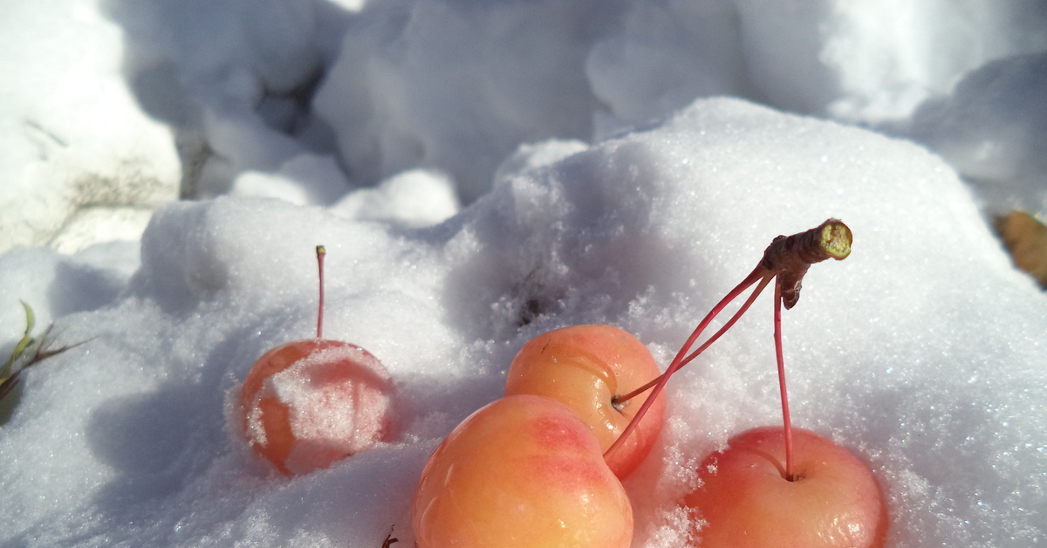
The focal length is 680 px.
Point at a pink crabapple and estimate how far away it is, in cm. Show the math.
Position in the image: (315, 401)
Edges: (256, 452), (370, 353)
Size in the image = √((370 - 256)² + (452 - 353)²) = 151 px
Actual size ≈ 2.5 cm
Depth = focal length · actual size / size in the image = 680 · 2.5 / 151 = 11.3 cm
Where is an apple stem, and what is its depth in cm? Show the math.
Position in the image: (787, 293)
Edges: (605, 457), (839, 220)
Size in the image = √((839 - 605)² + (457 - 220)²) = 333 px
Actual size ≈ 3.9 cm
Depth = focal length · actual size / size in the image = 680 · 3.9 / 333 = 8.0 cm
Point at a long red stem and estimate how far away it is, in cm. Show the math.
Position in the image: (783, 380)
Edges: (775, 279), (790, 480)
Size in the image = √((790 - 775)² + (480 - 279)²) = 202 px
Actual size ≈ 2.7 cm
Depth = focal length · actual size / size in the image = 680 · 2.7 / 202 = 9.1 cm
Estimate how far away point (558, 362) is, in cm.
9.9
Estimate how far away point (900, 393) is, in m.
0.108
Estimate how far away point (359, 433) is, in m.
0.113
